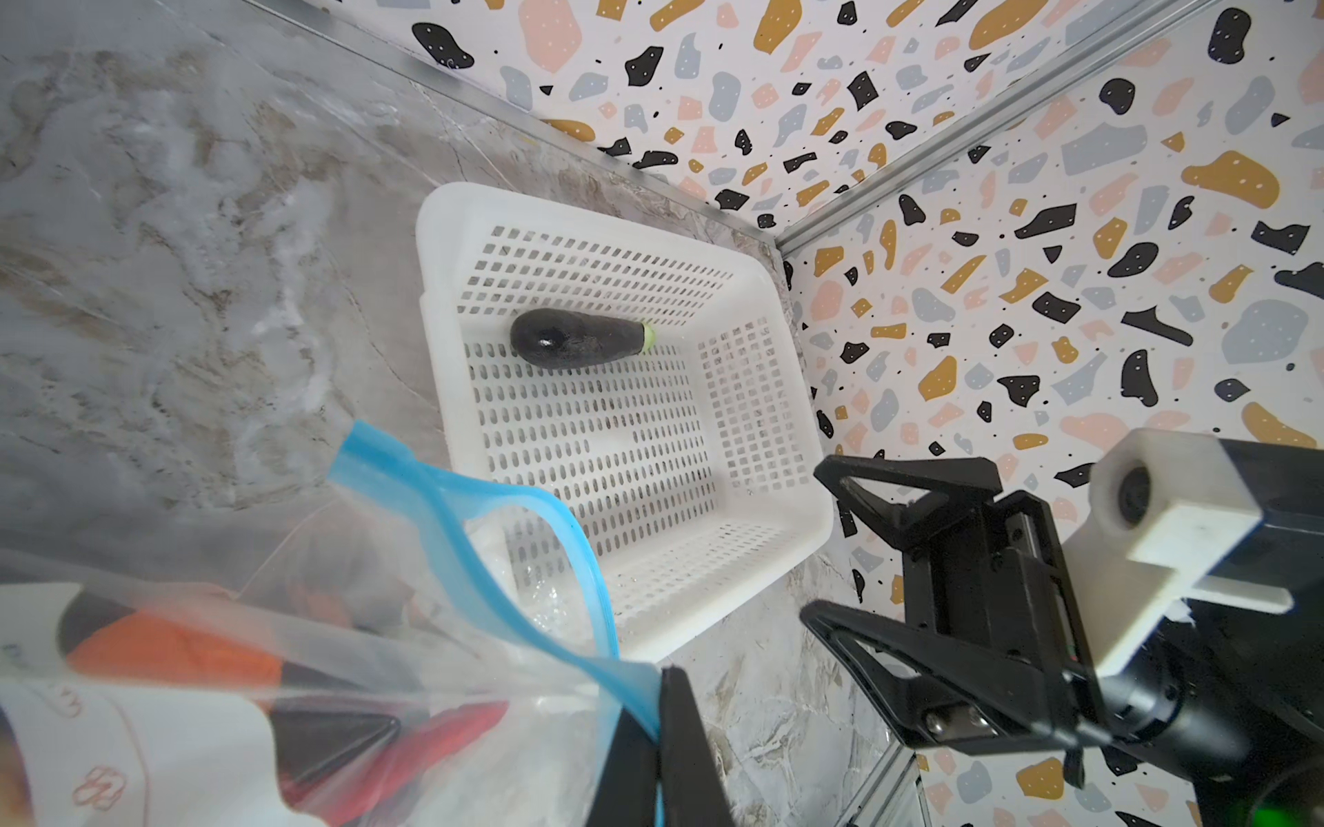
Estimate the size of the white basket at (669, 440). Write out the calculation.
Real size ≈ 26.5 cm
Edge pixels: (581, 209), (678, 646)
Apparent size = √((678 - 581)² + (646 - 209)²) = 448 px
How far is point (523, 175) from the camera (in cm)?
41.2
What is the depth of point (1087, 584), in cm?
18.5
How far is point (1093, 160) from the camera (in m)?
0.546
